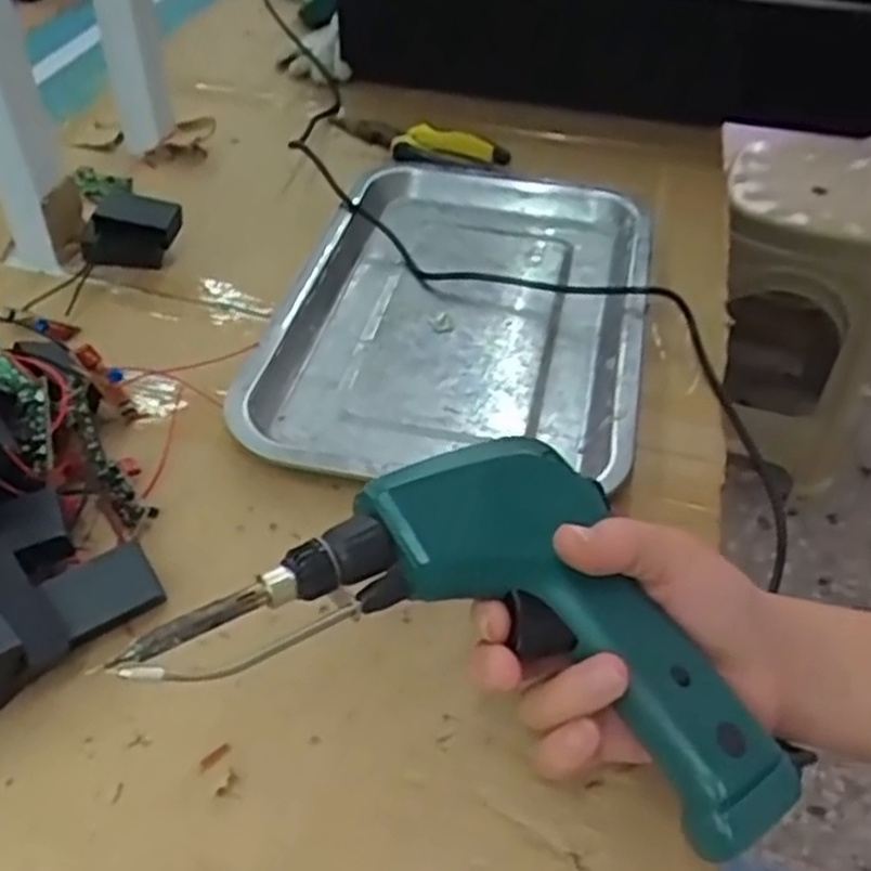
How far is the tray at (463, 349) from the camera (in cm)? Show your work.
Opposite edges: (225, 400), (639, 400)
Real size: about 25.4 cm
Size in the image = 639 - 225 = 414 px
Focal length: about 840 px
Distance = focal length * real size / size in the image = 840 * 25.4 / 414 = 51.5 cm
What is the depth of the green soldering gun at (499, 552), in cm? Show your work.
Opposite edges: (166, 622), (783, 818)
Real size: about 24.1 cm
Size in the image = sqrt((783 - 166)^2 + (818 - 622)^2) = 647 px
Distance = focal length * real size / size in the image = 840 * 24.1 / 647 = 31.3 cm
